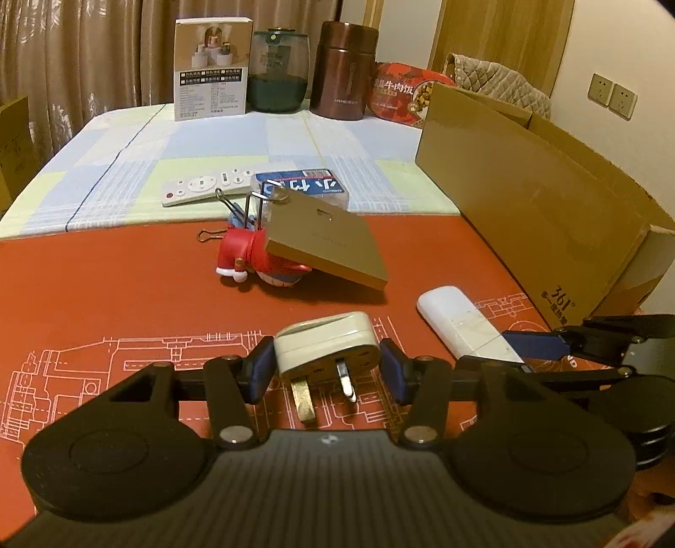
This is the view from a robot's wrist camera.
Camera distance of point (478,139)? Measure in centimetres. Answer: About 29 centimetres.
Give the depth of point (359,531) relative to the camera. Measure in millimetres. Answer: About 36 millimetres from the camera.
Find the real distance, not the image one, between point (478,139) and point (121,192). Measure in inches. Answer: ~16 inches
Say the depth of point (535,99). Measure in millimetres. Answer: Roughly 666 millimetres.
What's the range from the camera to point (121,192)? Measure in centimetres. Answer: 29 centimetres from the camera.
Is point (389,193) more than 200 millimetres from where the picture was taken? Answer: yes
